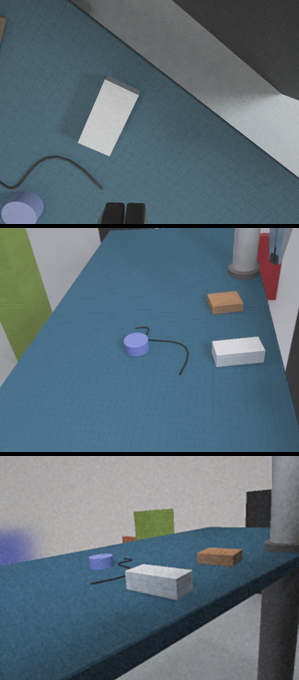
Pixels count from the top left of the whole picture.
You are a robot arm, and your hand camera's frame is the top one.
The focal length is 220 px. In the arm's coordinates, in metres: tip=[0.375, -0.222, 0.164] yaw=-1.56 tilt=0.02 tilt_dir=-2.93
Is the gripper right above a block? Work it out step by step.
Block: at (109, 115)
Where the gripper would land: (142, 98)
Error right in the picture ≈ -0.042 m
Error up in the picture ≈ -0.016 m
Picture right, in the arm's axes = (cos(yaw), sin(yaw)) = (cos(-1.56), sin(-1.56)) = (0.011, -1.000)
Picture up, in the arm's axes = (-sin(yaw), cos(yaw)) = (1.000, 0.011)
Move = error right · picture right + error up · picture up = -0.042 · (0.011, -1.000) + (-0.016) · (1.000, 0.011) = (-0.016, 0.042) m
Target = tip + move = (0.375, -0.222) + (-0.016, 0.042) = (0.359, -0.180) m
Distance to move = √((-0.016)² + 0.042²) = 0.045 m
Lined up (within 0.02 m)? 0.045 ≥ 0.02, so no
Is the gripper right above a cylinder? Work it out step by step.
Cylinder: at (23, 208)
Where the gripper would land: (142, 98)
Error right in the picture ≈ -0.178 m
Error up in the picture ≈ -0.169 m
Picture right, in the arm's axes = (cos(yaw), sin(yaw)) = (cos(-1.56), sin(-1.56)) = (0.011, -1.000)
Picture up, in the arm's axes = (-sin(yaw), cos(yaw)) = (1.000, 0.011)
Move = error right · picture right + error up · picture up = -0.178 · (0.011, -1.000) + (-0.169) · (1.000, 0.011) = (-0.171, 0.176) m
Target = tip + move = (0.375, -0.222) + (-0.171, 0.176) = (0.204, -0.046) m
Distance to move = √((-0.171)² + 0.176²) = 0.245 m
Lined up (within 0.02 m)? 0.245 ≥ 0.02, so no
